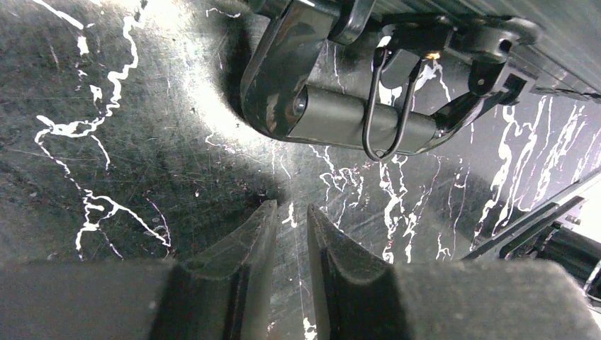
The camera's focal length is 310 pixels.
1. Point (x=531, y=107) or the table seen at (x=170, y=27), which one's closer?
the table seen at (x=170, y=27)
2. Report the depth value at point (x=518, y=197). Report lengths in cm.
32.4 centimetres
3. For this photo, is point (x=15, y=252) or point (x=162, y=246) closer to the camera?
point (x=15, y=252)
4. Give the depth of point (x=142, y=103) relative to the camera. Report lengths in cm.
11.0 centimetres
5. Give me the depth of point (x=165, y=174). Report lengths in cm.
12.4 centimetres
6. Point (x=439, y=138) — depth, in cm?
17.3 centimetres
